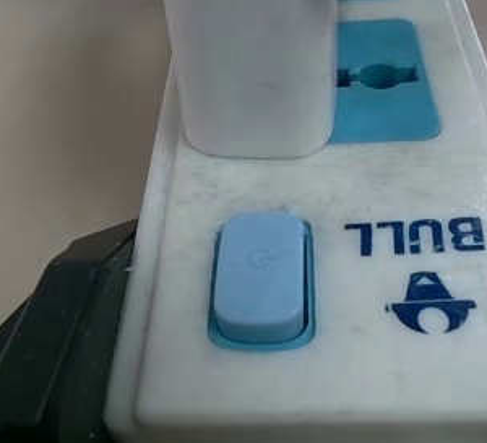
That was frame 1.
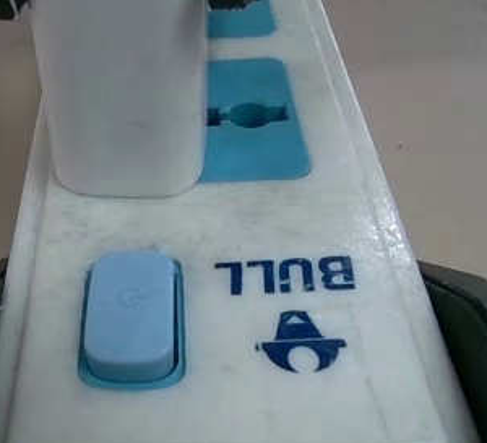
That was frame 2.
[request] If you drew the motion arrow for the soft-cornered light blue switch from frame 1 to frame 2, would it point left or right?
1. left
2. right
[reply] 1
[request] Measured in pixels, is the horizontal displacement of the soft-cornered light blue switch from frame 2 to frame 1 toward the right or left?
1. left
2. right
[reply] 2
